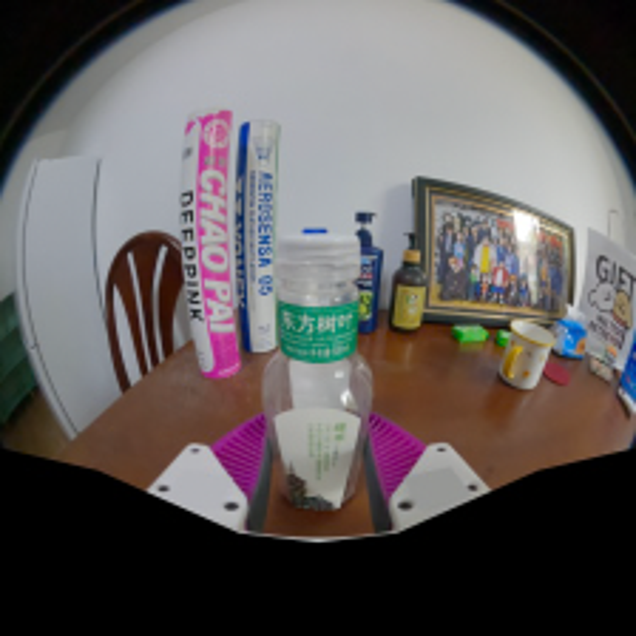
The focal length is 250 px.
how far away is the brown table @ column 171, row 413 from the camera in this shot approximately 26cm
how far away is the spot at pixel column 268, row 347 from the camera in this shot approximately 42cm
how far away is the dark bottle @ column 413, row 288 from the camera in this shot approximately 45cm
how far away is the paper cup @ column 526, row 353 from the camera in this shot approximately 27cm
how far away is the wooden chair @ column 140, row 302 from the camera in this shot approximately 63cm
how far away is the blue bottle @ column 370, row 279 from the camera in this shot approximately 45cm
